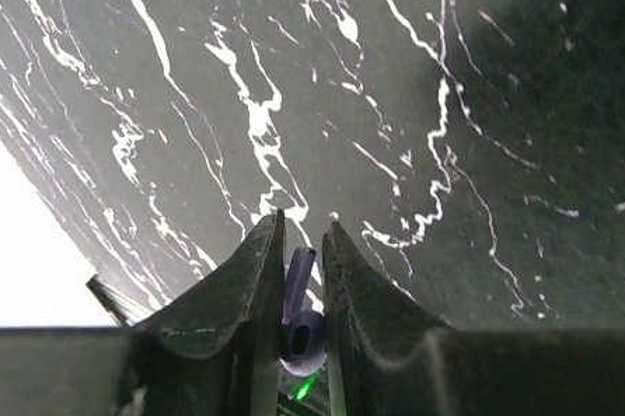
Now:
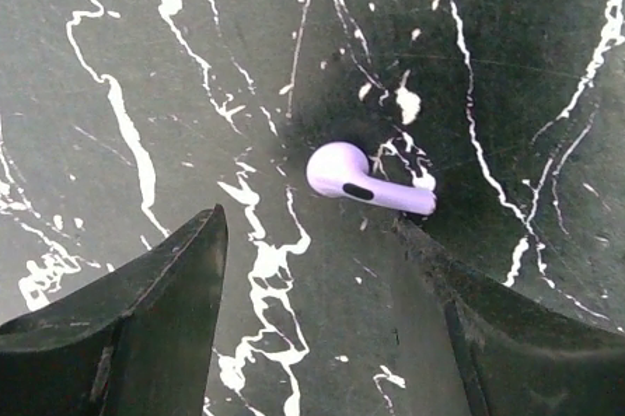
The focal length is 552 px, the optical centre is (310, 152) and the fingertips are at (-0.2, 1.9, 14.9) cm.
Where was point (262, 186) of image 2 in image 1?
[235, 45]
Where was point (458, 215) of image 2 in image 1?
[383, 58]
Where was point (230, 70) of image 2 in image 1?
out of view
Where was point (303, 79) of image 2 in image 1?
out of view
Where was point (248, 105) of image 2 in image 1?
out of view
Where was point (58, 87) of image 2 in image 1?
out of view
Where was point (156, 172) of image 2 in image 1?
[164, 40]
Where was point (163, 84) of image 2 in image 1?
out of view
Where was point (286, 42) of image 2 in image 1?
out of view
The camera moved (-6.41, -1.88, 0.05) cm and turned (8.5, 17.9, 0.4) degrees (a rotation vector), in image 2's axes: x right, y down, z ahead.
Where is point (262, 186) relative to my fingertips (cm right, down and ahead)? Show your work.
Same point in image 1: (235, 45)
Lens distortion: small
With the camera's turn undone = (235, 45) rotated by (-8.5, -17.9, -0.4) degrees = (48, 124)
Parallax in x = 48 - 262 = -214 px
Pixels from centre = 48 - 310 = -262 px
Depth = (focal length * move right - pixels from centre * move ahead) / parallax = (552 * (-6.41) - (-262) * 0.05) / (-214) = (-3538.32 - (-13.1)) / (-214) = -3525.22 / (-214) = 16.5 cm
Right of the camera = (x - centre x) * depth / focal length = (262 - 310) * 16.5 / 552 = -1.4 cm
Down from the camera = (y - centre y) * depth / focal length = (186 - 152) * 16.5 / 552 = 1.0 cm
Offset = (right, down, depth) - fingertips = (-1.4, 1.0, 16.5) - (-0.2, 1.9, 14.9) = (-1.2, -0.9, 1.6) cm
Is that point where the fingertips would close? no
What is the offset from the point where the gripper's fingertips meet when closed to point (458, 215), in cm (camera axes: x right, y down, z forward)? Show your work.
Same point in image 1: (383, 58)
Lens distortion: small
With the camera's turn undone = (383, 58) rotated by (-8.5, -17.9, -0.4) degrees = (209, 141)
Parallax in x = 209 - 458 = -249 px
Pixels from centre = 209 - 310 = -101 px
Depth = (focal length * move right - pixels from centre * move ahead) / parallax = (552 * (-6.41) - (-101) * 0.05) / (-249) = (-3538.32 - (-5.05)) / (-249) = -3533.27 / (-249) = 14.2 cm
Right of the camera = (x - centre x) * depth / focal length = (458 - 310) * 14.2 / 552 = 3.8 cm
Down from the camera = (y - centre y) * depth / focal length = (215 - 152) * 14.2 / 552 = 1.6 cm
Offset = (right, down, depth) - fingertips = (3.8, 1.6, 14.2) - (-0.2, 1.9, 14.9) = (4.0, -0.3, -0.7) cm
Is that point where the fingertips would close? maybe
